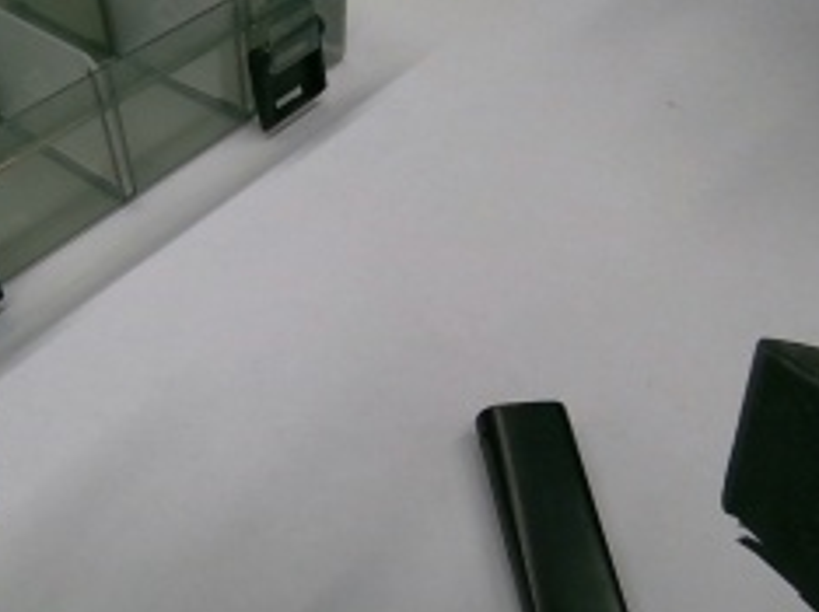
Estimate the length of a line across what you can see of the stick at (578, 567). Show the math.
Real span ≈ 1.7 cm
Edges: (521, 584), (611, 558)
Span in the image = √((611 − 521)² + (584 − 558)²) = 94 px
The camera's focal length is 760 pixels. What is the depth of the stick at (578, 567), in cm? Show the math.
Distance = focal length × real span ÷ span in the image = 760 × 1.7 ÷ 94 = 13.7 cm
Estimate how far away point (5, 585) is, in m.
0.143
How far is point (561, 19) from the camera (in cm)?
27.0
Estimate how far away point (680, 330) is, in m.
0.177
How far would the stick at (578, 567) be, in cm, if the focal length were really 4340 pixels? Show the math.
Distance = focal length × real span ÷ span in the image = 4340 × 1.7 ÷ 94 = 78.5 cm
